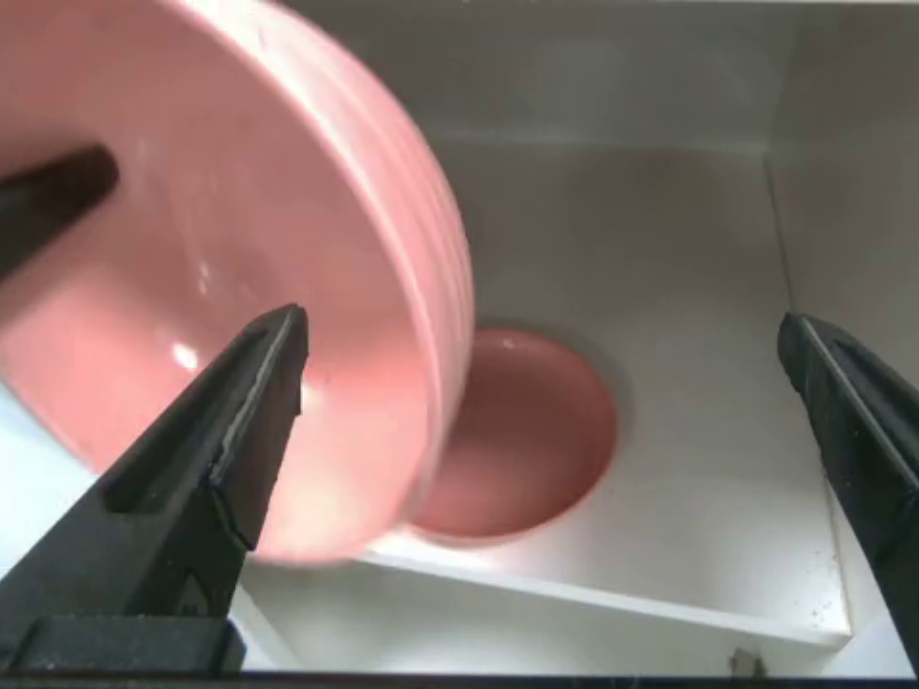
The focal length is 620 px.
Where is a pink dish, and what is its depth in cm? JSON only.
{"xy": [535, 429], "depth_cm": 41.7}
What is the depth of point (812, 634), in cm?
32.4
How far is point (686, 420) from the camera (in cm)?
43.1
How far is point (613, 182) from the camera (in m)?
0.651
